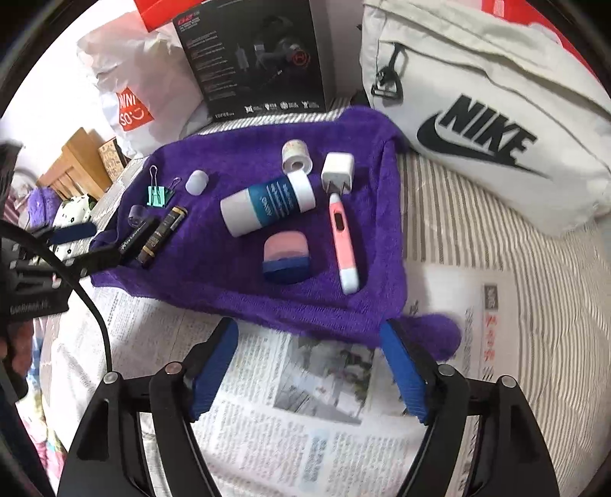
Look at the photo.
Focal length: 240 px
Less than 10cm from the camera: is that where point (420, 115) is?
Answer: no
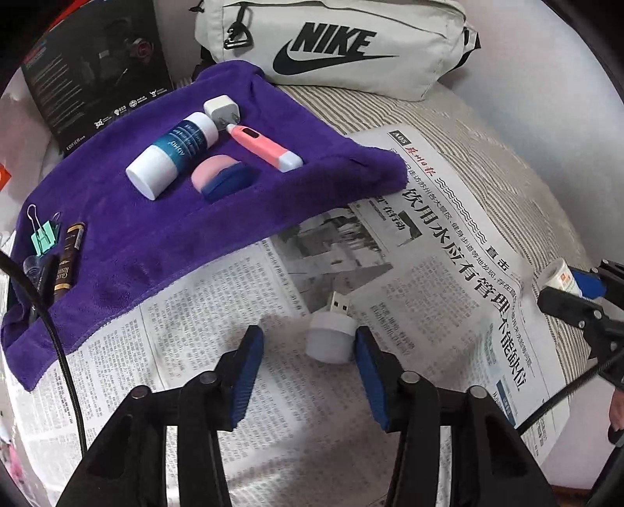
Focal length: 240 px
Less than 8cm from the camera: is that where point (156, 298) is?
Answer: no
